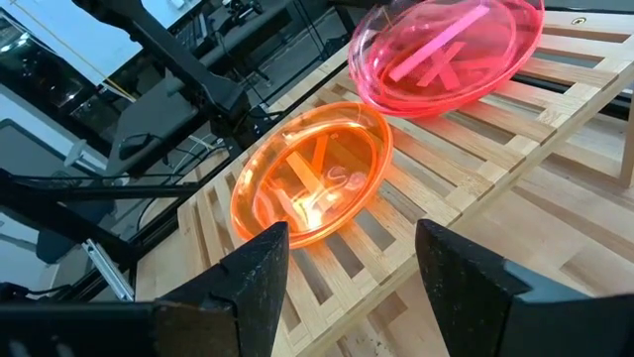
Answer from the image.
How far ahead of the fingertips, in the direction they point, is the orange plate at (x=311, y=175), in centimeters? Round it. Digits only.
18
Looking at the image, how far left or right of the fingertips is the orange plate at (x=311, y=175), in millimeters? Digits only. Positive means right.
-22
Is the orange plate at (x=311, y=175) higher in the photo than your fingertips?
yes
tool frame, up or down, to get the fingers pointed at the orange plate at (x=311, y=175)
down
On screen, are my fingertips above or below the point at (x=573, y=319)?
above
